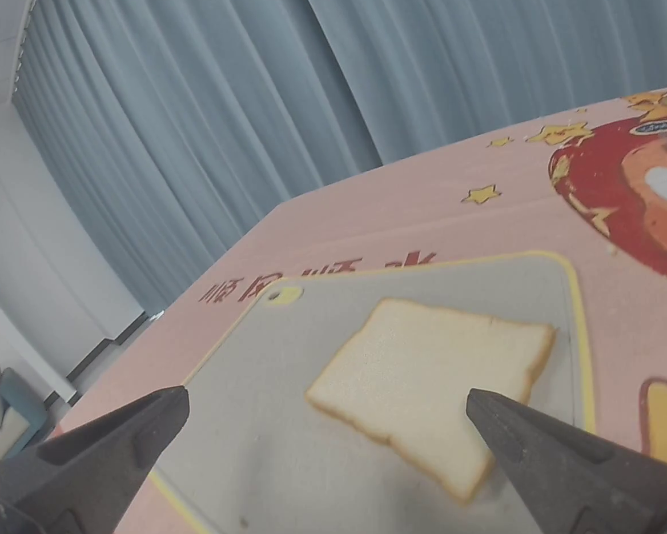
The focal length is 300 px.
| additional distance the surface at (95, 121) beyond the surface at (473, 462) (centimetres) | 137.4 |
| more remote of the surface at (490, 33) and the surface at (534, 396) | surface at (490, 33) |
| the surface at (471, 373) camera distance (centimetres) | 11.8 |
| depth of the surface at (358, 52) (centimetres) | 78.6 |
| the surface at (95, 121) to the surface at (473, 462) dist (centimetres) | 233.1 |
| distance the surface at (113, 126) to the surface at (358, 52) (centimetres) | 156.5 |
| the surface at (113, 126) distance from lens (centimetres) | 142.5 |
